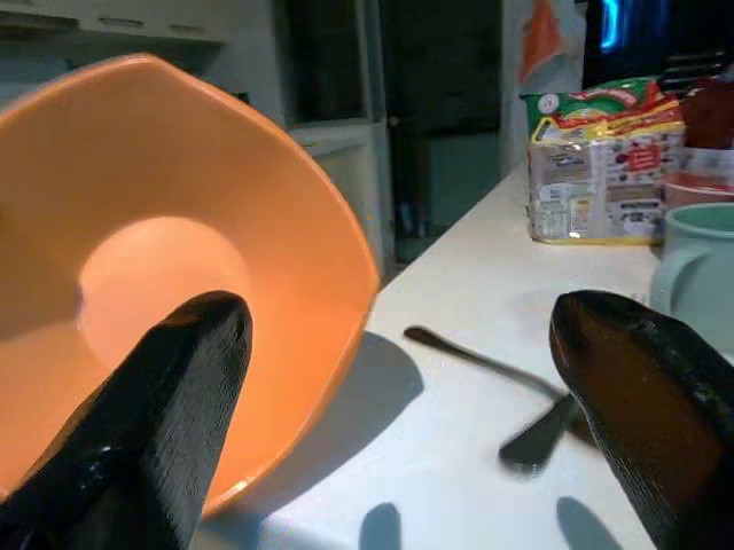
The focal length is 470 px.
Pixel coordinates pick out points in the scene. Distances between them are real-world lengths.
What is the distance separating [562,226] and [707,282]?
0.235m

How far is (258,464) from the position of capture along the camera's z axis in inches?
7.65

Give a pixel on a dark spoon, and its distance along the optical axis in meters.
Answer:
(535, 445), 0.229 meters

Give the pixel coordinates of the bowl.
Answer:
[172, 276]

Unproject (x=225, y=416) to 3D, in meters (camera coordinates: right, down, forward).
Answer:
(-0.026, 0.027, 0.087)

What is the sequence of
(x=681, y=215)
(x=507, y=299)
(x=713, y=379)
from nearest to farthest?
(x=713, y=379) → (x=681, y=215) → (x=507, y=299)

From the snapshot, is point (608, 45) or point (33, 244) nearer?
point (33, 244)

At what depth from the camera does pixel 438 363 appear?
1.031 ft

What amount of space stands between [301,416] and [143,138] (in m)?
0.153

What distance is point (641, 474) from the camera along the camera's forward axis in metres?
0.075

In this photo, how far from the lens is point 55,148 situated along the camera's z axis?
0.707 feet

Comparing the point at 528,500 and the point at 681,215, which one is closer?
the point at 528,500

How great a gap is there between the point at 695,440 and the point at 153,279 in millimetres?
240

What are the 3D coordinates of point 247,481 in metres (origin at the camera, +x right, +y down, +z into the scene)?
(-0.049, 0.086, 0.190)

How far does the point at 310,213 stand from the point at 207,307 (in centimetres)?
14.4

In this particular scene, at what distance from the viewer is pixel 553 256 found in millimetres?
487

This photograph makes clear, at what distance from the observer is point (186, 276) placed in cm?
24.5

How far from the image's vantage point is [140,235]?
24.7 centimetres

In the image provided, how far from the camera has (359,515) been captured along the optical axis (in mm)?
209
